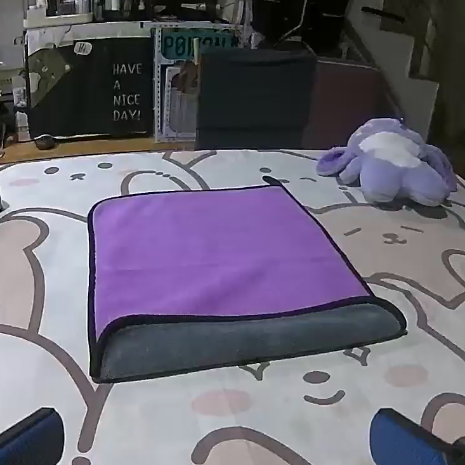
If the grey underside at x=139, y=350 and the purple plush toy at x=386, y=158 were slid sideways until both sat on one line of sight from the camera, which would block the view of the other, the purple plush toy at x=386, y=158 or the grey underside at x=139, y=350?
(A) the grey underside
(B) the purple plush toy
(A) the grey underside
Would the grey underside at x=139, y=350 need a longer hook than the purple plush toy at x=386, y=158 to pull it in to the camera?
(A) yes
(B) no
(B) no
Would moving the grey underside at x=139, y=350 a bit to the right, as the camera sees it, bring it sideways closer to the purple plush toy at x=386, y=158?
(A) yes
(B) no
(A) yes
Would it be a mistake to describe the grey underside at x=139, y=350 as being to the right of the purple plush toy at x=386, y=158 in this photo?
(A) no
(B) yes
(B) yes
